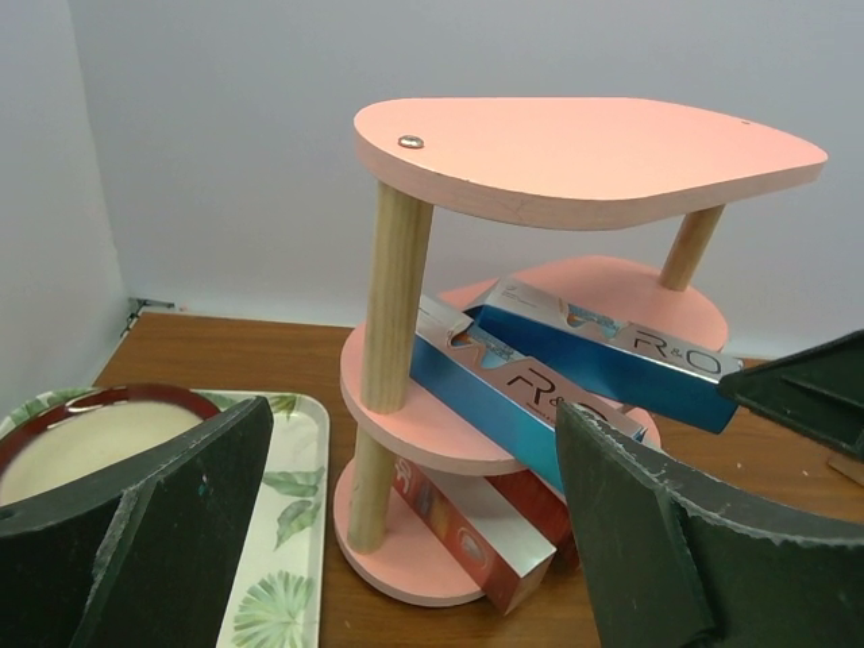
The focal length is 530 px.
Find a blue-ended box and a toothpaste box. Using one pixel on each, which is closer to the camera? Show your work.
Blue-ended box: at (496, 388), depth ≈ 31.3 cm
Toothpaste box: at (496, 546), depth ≈ 39.3 cm
Depths: 31.3 < 39.3
Answer: blue-ended box
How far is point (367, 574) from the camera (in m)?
0.422
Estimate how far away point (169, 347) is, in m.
0.644
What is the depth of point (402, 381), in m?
0.327
